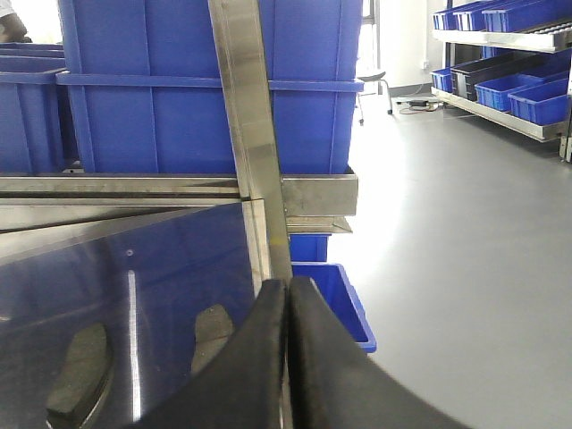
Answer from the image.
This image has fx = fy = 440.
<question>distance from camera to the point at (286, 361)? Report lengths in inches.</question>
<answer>I'd say 4.0 inches.</answer>
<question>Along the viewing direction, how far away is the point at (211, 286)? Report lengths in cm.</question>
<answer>Maybe 45.8 centimetres.</answer>
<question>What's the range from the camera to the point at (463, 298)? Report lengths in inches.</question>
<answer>Roughly 77.1 inches from the viewpoint.</answer>
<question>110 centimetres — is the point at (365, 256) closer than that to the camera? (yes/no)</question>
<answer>No.</answer>
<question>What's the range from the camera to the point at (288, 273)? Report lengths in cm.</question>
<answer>I'd estimate 62.6 centimetres.</answer>
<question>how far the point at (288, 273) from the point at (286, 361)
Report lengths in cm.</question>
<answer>Straight line: 52.9 centimetres.</answer>
